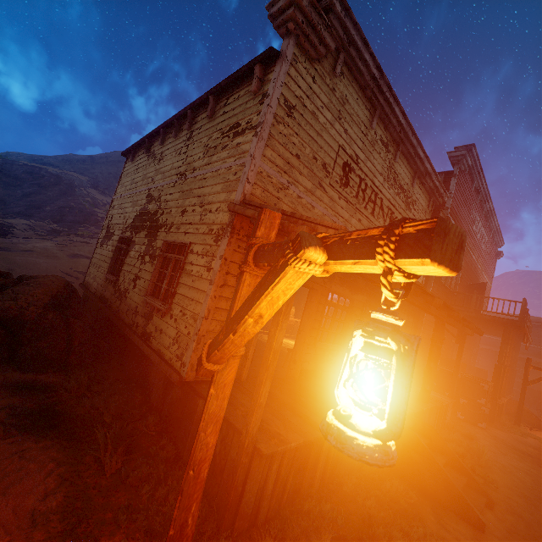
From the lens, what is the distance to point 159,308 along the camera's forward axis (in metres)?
5.78

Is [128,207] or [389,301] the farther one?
[128,207]

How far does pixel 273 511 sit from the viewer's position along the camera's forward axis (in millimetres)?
3469

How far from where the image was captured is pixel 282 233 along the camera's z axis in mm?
5172

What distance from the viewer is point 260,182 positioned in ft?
16.6

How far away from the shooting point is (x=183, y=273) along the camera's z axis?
5598 mm

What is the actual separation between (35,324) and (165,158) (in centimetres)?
564

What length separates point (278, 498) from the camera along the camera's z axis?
138 inches

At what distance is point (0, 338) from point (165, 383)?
11.3 feet

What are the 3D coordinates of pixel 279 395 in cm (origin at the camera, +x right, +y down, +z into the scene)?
(15, 233, 509)

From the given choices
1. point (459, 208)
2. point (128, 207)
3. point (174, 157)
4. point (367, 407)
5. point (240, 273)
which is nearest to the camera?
point (367, 407)

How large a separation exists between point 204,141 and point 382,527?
805 cm

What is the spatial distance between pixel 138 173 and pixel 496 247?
27.8 meters

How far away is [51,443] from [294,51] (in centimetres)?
761

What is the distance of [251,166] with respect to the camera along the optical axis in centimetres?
487

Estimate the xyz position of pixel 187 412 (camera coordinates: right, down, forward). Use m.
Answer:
(-1.30, 2.20, 4.21)

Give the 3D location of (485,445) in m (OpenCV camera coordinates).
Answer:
(7.19, 5.83, 9.08)

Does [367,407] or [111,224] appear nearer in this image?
[367,407]

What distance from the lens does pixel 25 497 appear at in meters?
2.86

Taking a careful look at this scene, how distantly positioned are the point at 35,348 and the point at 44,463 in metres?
2.95

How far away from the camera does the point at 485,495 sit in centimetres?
529

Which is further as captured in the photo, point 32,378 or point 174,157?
point 174,157

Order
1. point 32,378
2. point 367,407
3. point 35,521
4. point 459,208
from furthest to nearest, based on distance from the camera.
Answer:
point 459,208
point 32,378
point 35,521
point 367,407
